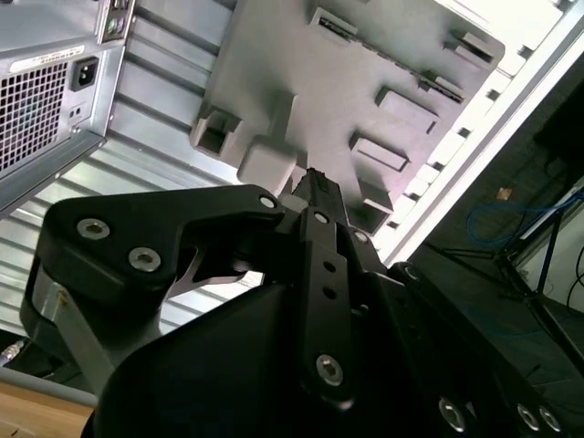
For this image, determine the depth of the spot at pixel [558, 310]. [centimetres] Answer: 143.8
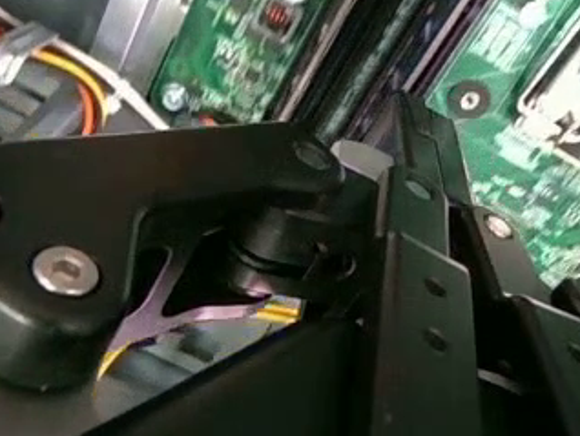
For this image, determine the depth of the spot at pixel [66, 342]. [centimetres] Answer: 7.3
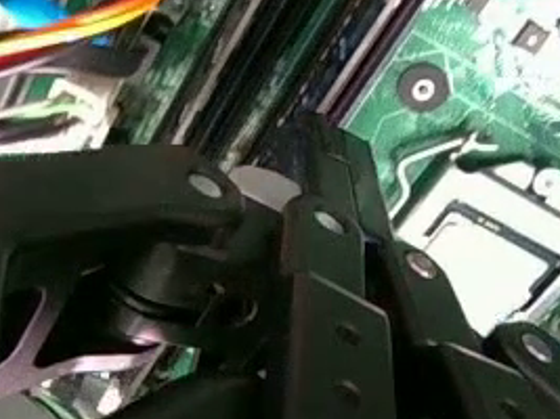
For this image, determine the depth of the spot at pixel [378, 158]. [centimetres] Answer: 20.4
